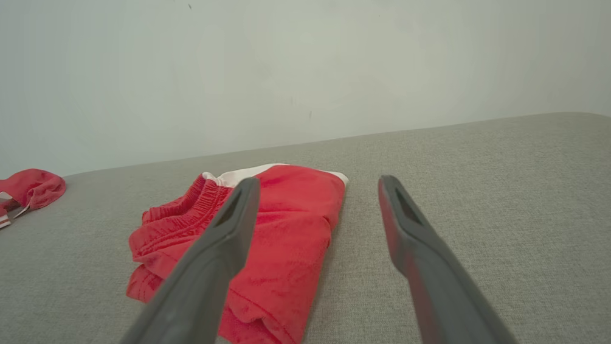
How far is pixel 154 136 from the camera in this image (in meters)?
0.736

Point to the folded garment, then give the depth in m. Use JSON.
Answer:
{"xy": [280, 239], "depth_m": 0.220}

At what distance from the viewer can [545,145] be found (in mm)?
327

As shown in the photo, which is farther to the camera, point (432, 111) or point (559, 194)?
point (432, 111)

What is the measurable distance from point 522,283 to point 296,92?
52.5 cm

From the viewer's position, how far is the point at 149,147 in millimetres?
753

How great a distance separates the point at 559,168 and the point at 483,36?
338 millimetres

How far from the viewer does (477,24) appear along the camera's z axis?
19.88 inches

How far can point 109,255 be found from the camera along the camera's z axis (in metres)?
0.317

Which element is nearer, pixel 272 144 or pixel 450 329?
pixel 450 329

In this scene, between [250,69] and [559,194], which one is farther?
[250,69]

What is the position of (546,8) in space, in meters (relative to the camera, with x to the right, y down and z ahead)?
(0.418, -0.284, 0.471)

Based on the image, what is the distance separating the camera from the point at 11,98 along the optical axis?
76.7 cm

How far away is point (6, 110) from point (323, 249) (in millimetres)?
981

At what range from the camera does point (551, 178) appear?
27.2 centimetres

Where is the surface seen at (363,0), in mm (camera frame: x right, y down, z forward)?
(106, -306, 526)

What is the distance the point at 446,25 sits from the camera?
1.693 ft

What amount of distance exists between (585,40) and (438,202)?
1.641ft
